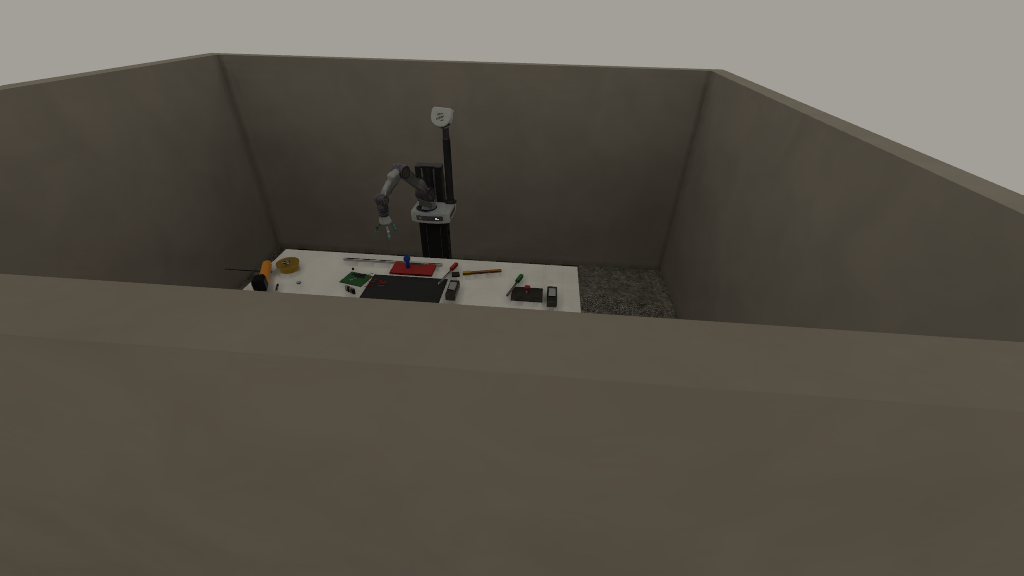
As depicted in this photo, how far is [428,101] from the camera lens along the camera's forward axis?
3.522 meters

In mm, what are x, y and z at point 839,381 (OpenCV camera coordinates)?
(452, 129, 582)

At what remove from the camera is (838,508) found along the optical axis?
2.283 feet

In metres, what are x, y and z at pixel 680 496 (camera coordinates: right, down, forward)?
(0.286, 0.353, 0.715)

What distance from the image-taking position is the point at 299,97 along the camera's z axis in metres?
3.592

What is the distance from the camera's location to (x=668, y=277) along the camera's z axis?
3954 mm

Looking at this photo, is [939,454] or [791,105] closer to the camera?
[939,454]

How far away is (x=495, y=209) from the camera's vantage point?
13.189 ft

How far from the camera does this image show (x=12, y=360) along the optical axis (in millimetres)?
661

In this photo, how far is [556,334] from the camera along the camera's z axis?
2.140ft

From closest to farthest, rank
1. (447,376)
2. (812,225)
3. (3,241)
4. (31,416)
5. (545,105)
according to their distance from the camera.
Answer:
(447,376) < (31,416) < (812,225) < (3,241) < (545,105)

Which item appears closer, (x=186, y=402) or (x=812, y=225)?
(x=186, y=402)

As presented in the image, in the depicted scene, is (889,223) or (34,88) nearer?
(889,223)

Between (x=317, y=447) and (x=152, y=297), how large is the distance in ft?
1.230

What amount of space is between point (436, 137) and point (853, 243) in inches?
120.83

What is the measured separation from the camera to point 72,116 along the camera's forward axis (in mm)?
2438

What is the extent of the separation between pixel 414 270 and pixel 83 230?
6.454 feet

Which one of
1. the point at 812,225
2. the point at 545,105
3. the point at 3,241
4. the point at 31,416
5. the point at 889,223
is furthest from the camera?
the point at 545,105

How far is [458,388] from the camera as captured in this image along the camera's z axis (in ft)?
2.000

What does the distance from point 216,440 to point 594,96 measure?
3.422 metres

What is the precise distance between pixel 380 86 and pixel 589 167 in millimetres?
1885

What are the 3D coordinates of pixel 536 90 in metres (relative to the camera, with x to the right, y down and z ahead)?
(0.198, -1.594, 3.404)

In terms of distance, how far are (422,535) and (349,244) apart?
3937 millimetres
